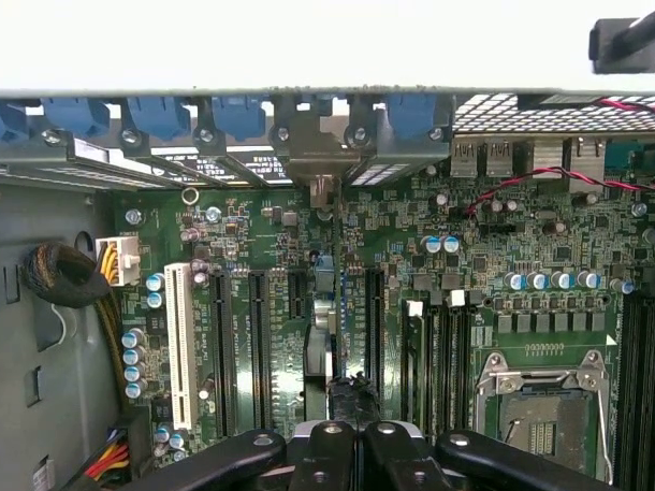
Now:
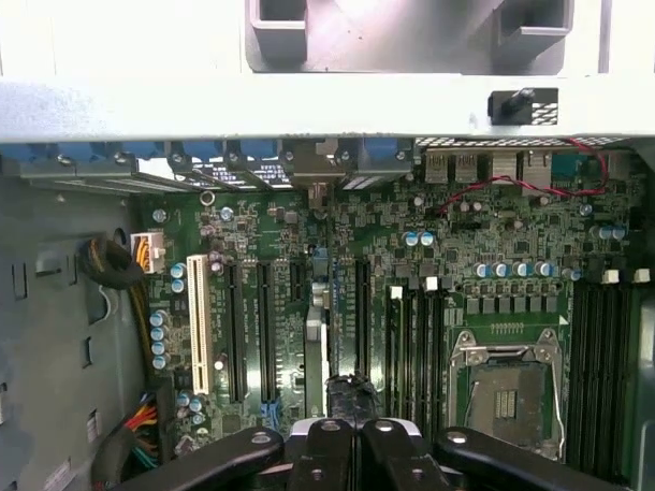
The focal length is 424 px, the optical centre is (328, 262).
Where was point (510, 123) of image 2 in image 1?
[622, 69]
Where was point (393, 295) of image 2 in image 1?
[412, 312]
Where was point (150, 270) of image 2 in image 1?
[120, 282]
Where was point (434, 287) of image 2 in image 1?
[460, 302]
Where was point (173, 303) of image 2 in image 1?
[150, 320]
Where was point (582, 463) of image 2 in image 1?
out of view
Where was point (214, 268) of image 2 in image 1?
[197, 278]
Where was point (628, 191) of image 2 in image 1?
out of view
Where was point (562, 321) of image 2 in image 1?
[609, 342]
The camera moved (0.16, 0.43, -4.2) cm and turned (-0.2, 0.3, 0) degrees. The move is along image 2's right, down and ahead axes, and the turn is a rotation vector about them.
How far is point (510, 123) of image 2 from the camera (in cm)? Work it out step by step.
In image 1: (622, 69)
Lens distortion: small
With the camera's turn undone = (622, 69) rotated by (0.2, -0.3, 0) degrees = (619, 68)
Disparity in x = 619 - 510 = 109 px
Pixels from centre = 619 - 328 = 291 px
Depth = (focal length × move right - pixels from centre × move ahead) / disparity = (424 × 0.16 - 291 × (-4.2)) / 109 = (67.84 - (-1222.2)) / 109 = 1290.04 / 109 = 11.8 cm
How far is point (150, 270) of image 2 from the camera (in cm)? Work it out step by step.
In image 1: (120, 282)
Lens distortion: small
With the camera's turn undone = (120, 282) rotated by (0.2, -0.3, 0) degrees = (117, 281)
Disparity in x = 117 - 150 = -33 px
Pixels from centre = 117 - 328 = -211 px
Depth = (focal length × move right - pixels from centre × move ahead) / disparity = (424 × 0.16 - (-211) × (-4.2)) / (-33) = (67.84 - 886.2) / (-33) = -818.36 / (-33) = 24.8 cm
